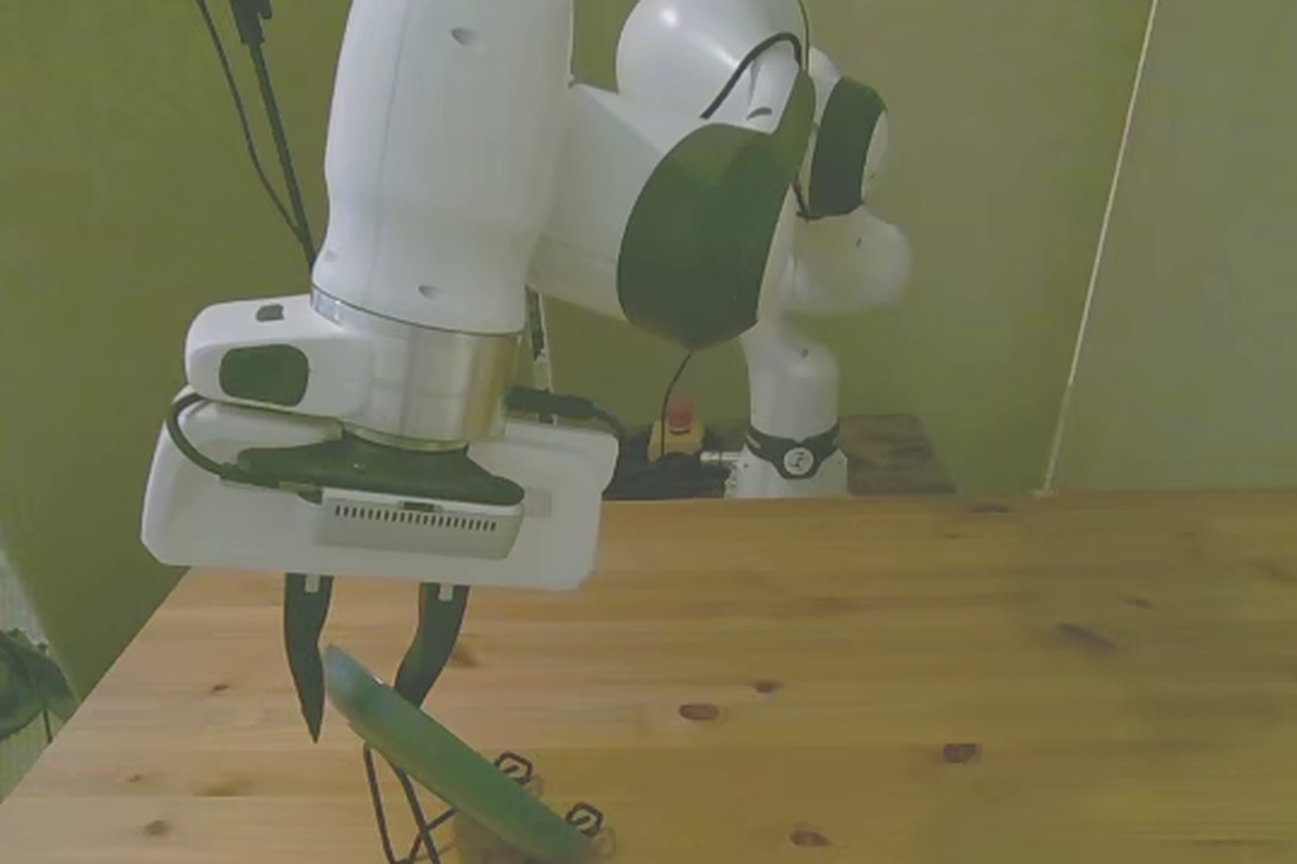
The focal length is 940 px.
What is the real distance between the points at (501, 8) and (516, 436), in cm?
16.5
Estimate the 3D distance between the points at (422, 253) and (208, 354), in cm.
8.8
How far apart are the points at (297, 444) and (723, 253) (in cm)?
19.3
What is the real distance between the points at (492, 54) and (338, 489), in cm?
18.2
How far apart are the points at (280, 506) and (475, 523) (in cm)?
8.3
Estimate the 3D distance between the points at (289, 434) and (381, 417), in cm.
4.0
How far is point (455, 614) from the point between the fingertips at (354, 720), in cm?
8.3
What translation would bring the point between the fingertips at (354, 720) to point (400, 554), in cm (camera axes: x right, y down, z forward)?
3.9, -8.4, -5.6
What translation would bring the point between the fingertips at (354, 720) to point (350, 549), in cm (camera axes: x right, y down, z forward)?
1.9, -8.6, -6.5
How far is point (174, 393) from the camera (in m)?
0.37
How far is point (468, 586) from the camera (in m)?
0.45
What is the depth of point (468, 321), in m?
0.36
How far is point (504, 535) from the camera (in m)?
0.44
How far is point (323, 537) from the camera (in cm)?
41.0
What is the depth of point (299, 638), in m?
0.44
